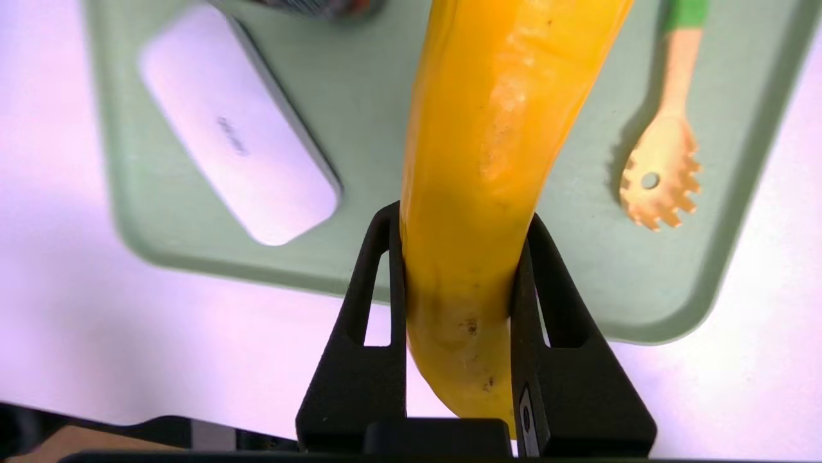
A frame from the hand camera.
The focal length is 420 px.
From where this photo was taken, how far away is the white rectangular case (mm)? 226 mm
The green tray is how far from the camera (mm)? 243 mm
